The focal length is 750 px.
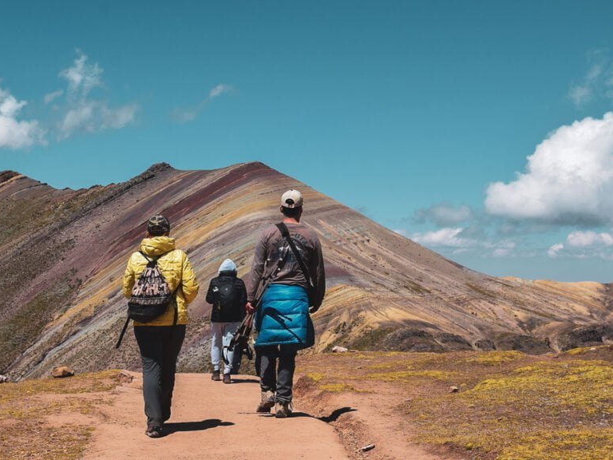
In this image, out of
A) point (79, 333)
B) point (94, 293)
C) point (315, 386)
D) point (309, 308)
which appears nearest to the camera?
point (309, 308)

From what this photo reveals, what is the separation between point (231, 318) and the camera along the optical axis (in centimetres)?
1367

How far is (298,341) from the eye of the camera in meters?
9.04

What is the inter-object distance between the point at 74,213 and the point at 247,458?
211 ft

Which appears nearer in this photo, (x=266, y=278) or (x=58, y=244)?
(x=266, y=278)

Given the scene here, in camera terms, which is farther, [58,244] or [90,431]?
[58,244]

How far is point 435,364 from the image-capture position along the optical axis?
14792mm

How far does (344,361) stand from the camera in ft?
54.3

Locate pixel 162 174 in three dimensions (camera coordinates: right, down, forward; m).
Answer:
(-14.10, -5.43, 72.65)

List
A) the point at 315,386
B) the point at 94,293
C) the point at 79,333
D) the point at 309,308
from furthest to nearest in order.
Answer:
the point at 94,293, the point at 79,333, the point at 315,386, the point at 309,308

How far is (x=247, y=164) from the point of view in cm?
5464

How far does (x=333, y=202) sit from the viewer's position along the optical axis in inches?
1663

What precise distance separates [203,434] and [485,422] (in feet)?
10.4

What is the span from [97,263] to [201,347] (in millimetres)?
29519

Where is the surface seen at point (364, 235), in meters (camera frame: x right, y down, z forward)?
(2.84, 0.26, 36.76)

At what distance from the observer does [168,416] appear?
890 centimetres

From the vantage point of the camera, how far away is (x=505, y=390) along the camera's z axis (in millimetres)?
10374

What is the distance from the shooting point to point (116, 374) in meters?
13.9

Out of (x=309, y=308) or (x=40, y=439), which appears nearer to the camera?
(x=40, y=439)

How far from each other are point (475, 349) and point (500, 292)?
13.7 m

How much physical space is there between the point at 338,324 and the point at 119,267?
26.0 meters

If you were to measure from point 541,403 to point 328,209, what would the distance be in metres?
31.4

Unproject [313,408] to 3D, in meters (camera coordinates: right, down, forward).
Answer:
(0.10, 2.67, 11.17)
